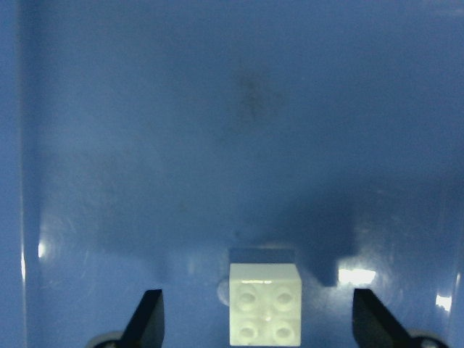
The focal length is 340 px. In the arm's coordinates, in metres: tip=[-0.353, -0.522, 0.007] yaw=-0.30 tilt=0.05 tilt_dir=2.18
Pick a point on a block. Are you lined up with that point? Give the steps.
Block: at (264, 290)
Spot straight below the gripper: (259, 295)
Offset right in the picture ≈ 0.002 m
Offset up in the picture ≈ 0.006 m
Picture right, in the arm's axes = (cos(yaw), sin(yaw)) = (cos(-0.30), sin(-0.30)) = (0.955, -0.296)
Picture up, in the arm's axes = (-sin(yaw), cos(yaw)) = (0.296, 0.955)
Move = offset right × picture right + offset up × picture up = 0.002 × (0.955, -0.296) + 0.006 × (0.296, 0.955) = (0.004, 0.005) m
Target = tip + move = (-0.353, -0.522) + (0.004, 0.005) = (-0.349, -0.517) m
Length of the move = √(0.004² + 0.005²) = 0.006 m
Lined up (within 0.02 m)? 0.006 < 0.02, so yes
